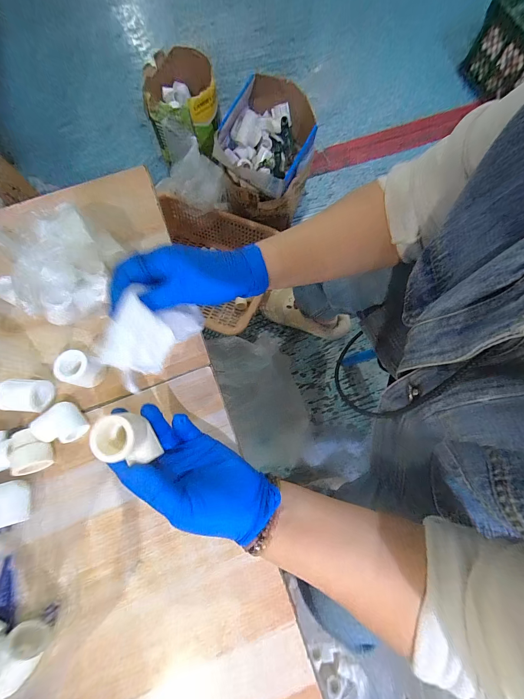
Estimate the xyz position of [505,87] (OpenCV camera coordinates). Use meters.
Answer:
(0.828, -0.889, 0.934)

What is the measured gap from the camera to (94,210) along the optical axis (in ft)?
1.367

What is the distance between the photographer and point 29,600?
26.7 cm

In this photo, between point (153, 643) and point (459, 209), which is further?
point (153, 643)

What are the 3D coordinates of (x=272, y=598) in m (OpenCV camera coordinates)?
(0.011, 0.241, 0.268)

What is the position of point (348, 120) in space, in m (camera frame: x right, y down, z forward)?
(0.319, -0.841, 1.012)

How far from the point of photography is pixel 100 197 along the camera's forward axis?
0.430 meters

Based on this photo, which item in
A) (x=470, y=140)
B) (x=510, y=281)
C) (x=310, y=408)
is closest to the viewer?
(x=510, y=281)

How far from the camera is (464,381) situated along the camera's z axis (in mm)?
193

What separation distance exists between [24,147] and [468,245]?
1.709 m

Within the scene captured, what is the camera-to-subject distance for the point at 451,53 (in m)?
1.177

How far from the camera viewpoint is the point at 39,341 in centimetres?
35.0

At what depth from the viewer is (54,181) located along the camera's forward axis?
1.234 meters

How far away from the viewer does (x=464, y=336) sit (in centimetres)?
18.6

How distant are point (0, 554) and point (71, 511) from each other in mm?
74

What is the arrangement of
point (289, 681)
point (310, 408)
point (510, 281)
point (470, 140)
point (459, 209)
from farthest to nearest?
point (310, 408), point (289, 681), point (470, 140), point (459, 209), point (510, 281)

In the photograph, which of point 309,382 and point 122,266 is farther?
point 309,382

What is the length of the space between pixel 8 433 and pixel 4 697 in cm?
22.0

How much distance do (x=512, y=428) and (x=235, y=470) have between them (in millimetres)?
200

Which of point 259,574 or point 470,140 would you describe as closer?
point 470,140

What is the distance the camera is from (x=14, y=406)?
301mm

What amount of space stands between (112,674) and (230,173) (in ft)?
3.190

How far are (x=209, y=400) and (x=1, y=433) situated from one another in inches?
8.74
